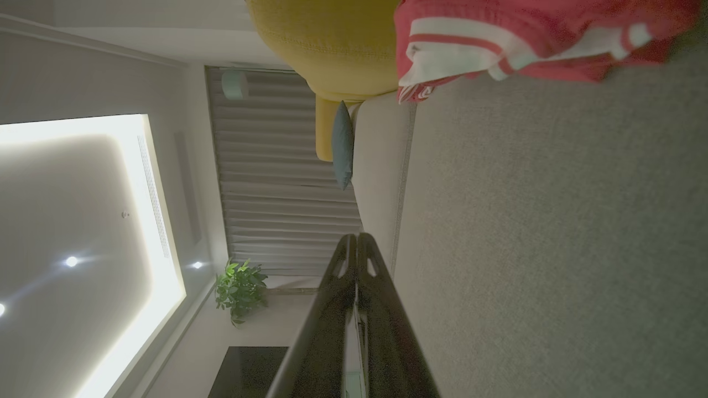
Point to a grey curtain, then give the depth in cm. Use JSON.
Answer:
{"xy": [276, 166], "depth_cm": 388.4}

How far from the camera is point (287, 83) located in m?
3.49

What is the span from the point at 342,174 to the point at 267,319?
2601 millimetres

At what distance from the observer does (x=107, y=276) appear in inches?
97.94

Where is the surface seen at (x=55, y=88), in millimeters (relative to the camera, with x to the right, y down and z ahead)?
(-2080, -919, 1760)

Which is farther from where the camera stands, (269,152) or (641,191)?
(269,152)

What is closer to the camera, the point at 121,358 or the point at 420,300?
the point at 420,300

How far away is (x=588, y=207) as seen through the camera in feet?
0.42

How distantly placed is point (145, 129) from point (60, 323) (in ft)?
6.21

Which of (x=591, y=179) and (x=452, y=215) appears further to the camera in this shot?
(x=452, y=215)

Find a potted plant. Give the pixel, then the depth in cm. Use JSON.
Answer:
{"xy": [238, 287], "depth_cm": 350.6}

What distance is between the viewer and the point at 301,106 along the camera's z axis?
360.3cm

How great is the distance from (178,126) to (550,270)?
162.65 inches

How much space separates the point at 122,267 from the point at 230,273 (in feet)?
3.99

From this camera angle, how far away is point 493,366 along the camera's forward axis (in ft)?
0.64

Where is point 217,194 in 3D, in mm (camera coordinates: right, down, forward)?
(-1988, -379, 3936)

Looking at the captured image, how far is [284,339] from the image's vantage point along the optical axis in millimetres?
3269

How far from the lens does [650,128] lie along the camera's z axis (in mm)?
102

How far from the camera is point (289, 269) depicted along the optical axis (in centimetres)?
455.3
